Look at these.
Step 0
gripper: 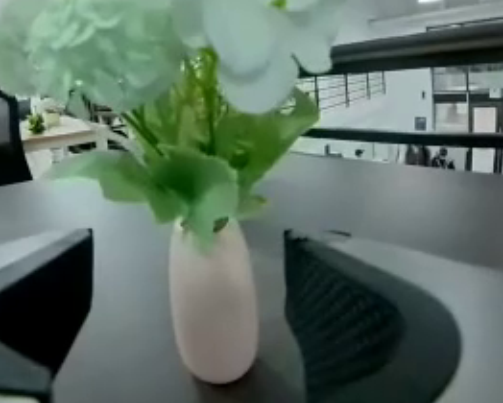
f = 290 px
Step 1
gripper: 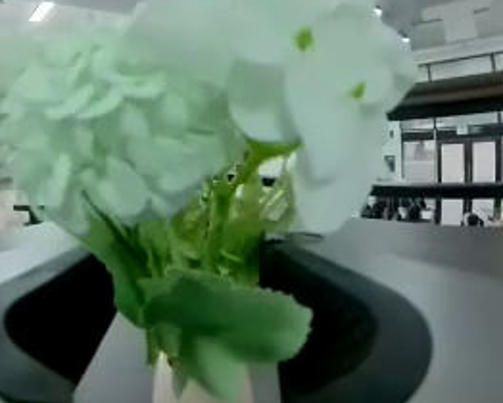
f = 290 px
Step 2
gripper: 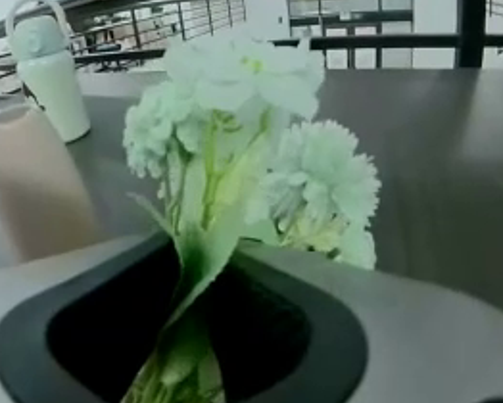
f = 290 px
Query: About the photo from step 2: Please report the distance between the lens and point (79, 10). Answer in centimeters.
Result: Depth: 70.4 centimetres.
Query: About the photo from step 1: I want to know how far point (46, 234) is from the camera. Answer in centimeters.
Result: Maybe 57.4 centimetres.
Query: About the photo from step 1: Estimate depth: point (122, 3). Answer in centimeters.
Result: 221.9 centimetres from the camera.
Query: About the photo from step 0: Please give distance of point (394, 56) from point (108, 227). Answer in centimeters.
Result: 69.3 centimetres or so.
